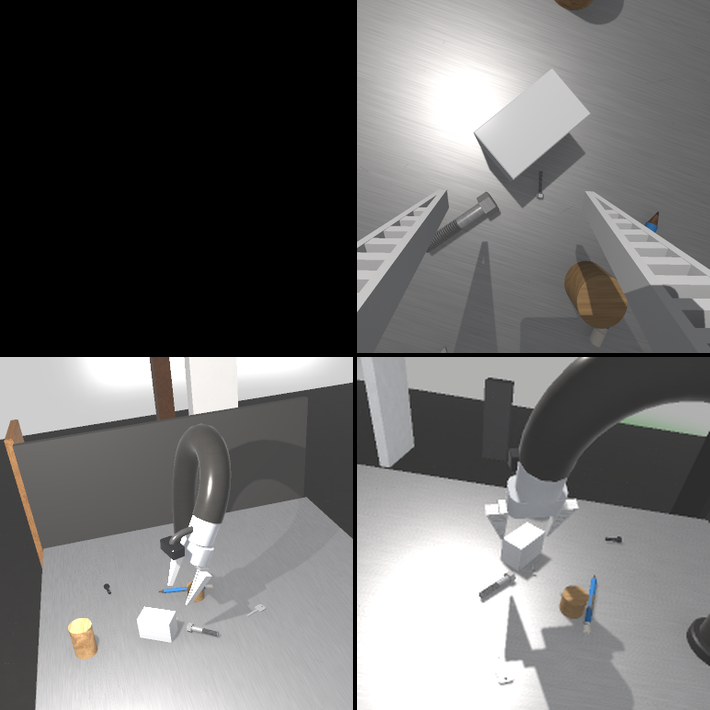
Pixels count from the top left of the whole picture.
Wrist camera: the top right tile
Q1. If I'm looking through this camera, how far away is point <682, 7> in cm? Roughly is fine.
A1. The distance from the camera to point <682, 7> is 25 cm.

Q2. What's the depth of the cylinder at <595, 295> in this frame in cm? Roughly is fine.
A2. The cylinder at <595, 295> sits 18 cm from the camera.

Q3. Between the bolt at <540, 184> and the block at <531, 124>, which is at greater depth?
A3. Of the two, the bolt at <540, 184> and the block at <531, 124>, the farther is the bolt.

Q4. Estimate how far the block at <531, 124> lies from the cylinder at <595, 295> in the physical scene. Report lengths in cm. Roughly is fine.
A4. The segment joining the cylinder at <595, 295> and the block at <531, 124> has a length of 15 cm.

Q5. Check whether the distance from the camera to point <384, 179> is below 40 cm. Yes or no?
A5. yes

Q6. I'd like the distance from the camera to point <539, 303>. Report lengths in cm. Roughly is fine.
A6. The image puts point <539, 303> at a depth of 21 cm.

